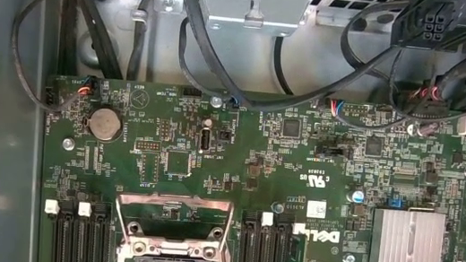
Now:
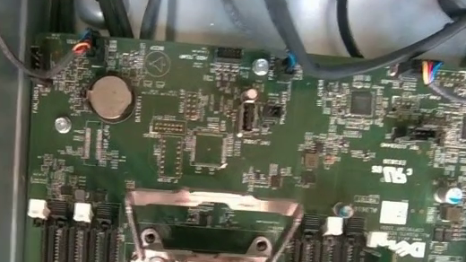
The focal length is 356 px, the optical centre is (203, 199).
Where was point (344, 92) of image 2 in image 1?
[279, 120]
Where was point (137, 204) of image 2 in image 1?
[124, 203]
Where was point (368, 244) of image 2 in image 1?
[293, 232]
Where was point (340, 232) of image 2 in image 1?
[271, 223]
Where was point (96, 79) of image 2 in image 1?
[94, 110]
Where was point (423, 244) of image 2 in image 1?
[338, 233]
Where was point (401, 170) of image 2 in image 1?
[321, 177]
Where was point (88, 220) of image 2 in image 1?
[88, 215]
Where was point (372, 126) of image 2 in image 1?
[299, 145]
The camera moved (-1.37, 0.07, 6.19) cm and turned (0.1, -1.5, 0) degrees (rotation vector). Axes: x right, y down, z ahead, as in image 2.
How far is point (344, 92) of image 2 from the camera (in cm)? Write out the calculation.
In image 1: (279, 120)
Lens distortion: small
With the camera's turn undone = (279, 120) rotated by (-0.1, 1.5, 0) degrees = (289, 120)
Parallax in x = 289 - 344 = -55 px
Pixels from centre = 289 - 203 = 86 px
Depth = (focal length · move right - pixels from centre · move ahead) / parallax = (356 · (-1.37) - 86 · 6.19) / (-55) = (-487.72 - 532.34) / (-55) = -1020.06 / (-55) = 18.5 cm
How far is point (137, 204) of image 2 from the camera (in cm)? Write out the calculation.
In image 1: (124, 203)
Lens distortion: small
With the camera's turn undone = (124, 203) rotated by (-0.1, 1.5, 0) degrees = (134, 204)
Parallax in x = 134 - 137 = -3 px, too small to triangulate
Depth ≈ 17.7 cm
